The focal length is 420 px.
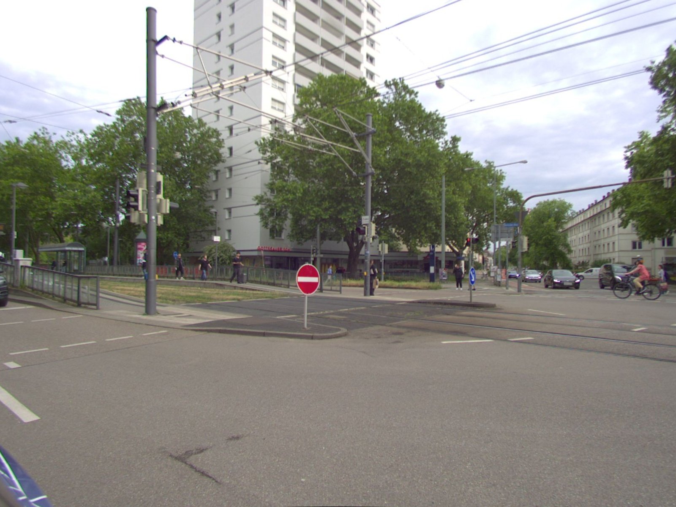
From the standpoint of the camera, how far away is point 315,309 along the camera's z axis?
13183mm

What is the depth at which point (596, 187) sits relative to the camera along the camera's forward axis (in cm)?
2191

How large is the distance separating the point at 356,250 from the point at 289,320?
47897mm

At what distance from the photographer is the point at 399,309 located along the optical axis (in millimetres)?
13274

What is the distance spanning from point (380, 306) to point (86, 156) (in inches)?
2521

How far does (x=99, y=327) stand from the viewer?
30.4 feet

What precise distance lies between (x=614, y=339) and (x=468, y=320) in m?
3.31

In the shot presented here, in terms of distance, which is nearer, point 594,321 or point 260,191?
point 594,321

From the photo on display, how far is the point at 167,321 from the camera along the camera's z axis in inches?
397

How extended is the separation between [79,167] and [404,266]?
5005cm

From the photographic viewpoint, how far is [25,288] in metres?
16.6

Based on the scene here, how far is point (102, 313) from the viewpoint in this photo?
38.2 ft

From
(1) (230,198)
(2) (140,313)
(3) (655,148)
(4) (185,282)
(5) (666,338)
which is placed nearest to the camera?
(5) (666,338)

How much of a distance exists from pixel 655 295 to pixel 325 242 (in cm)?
4043

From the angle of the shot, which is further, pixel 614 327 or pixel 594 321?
pixel 594 321

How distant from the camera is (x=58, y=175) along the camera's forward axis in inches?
2187

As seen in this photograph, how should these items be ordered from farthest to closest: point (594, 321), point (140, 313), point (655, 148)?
point (655, 148)
point (140, 313)
point (594, 321)

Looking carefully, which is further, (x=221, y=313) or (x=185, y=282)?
(x=185, y=282)

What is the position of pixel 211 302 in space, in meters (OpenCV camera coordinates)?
(-4.75, 1.80, 15.91)

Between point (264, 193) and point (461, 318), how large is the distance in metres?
45.3

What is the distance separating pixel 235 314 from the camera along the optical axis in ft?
38.0

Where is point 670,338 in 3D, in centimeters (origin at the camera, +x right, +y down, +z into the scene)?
(608, 151, 771)

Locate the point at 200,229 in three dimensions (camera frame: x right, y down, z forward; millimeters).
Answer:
(-17312, -2939, 52876)
